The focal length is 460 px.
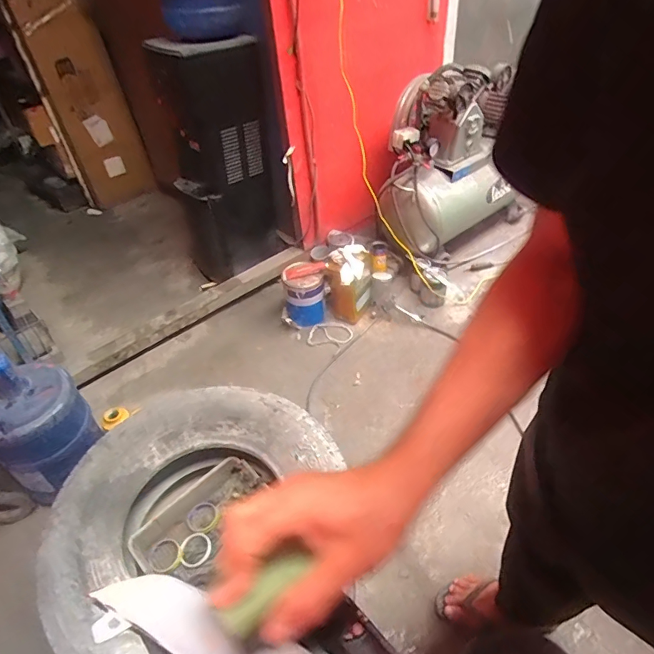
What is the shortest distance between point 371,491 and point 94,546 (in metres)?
1.050

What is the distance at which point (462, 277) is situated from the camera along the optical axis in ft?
6.867

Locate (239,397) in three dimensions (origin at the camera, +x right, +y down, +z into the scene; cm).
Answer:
(-25.0, 20.2, 130.7)

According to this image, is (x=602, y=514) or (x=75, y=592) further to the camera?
(x=75, y=592)

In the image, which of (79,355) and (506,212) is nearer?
(79,355)

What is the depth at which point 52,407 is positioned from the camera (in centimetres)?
119.4

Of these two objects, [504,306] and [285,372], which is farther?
[285,372]

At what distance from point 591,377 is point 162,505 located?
1216 millimetres

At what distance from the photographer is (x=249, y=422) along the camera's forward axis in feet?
4.215

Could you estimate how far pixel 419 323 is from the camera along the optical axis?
185.7 centimetres

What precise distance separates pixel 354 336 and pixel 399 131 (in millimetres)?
817

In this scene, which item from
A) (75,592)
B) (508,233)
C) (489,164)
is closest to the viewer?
(75,592)

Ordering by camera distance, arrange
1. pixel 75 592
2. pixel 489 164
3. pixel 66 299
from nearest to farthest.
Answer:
pixel 75 592, pixel 489 164, pixel 66 299

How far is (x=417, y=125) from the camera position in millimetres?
1828

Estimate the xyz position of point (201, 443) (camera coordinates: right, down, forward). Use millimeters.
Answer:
(-355, 330, 1288)

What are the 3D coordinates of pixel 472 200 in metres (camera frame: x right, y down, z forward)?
(0.628, -0.547, 1.969)

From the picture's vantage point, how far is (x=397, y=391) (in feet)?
5.283

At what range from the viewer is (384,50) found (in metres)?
1.826

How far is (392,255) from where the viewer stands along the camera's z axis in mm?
2054

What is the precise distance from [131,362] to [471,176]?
1575mm

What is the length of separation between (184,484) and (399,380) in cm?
79.0

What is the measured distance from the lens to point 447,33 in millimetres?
1998

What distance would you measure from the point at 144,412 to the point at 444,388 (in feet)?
3.693
